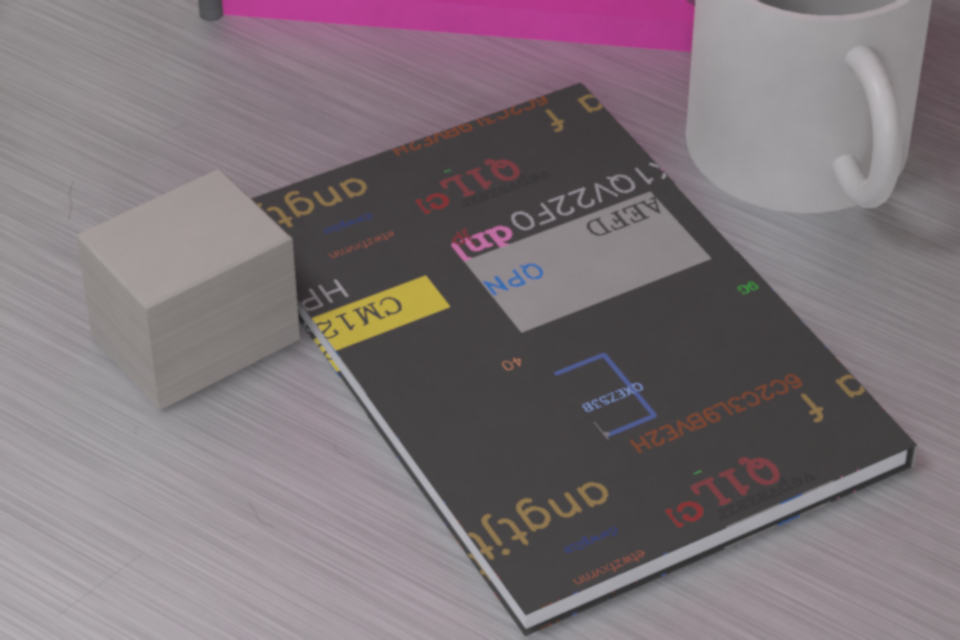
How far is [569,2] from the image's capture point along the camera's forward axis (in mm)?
999

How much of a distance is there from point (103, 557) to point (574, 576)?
6.06 inches

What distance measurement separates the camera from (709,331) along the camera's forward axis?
86.8cm

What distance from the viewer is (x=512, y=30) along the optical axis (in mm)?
1004

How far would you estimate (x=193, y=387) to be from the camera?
860 millimetres

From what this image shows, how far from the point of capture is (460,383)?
850mm

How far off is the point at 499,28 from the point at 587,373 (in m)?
0.20

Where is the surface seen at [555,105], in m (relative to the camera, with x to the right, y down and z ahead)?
(0.029, -0.083, 0.958)

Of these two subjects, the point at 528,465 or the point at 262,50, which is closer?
the point at 528,465

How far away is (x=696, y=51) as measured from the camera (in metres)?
0.92

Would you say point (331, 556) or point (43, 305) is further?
point (43, 305)

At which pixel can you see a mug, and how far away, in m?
[805,98], 0.892 m

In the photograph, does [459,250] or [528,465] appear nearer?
[528,465]

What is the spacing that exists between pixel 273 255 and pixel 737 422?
0.548 feet

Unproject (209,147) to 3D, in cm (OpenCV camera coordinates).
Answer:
(-10.4, -6.6, 95.8)

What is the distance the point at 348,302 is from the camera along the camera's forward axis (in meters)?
0.88

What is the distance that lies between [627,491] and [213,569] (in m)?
0.14

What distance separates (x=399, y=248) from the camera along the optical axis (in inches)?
35.41
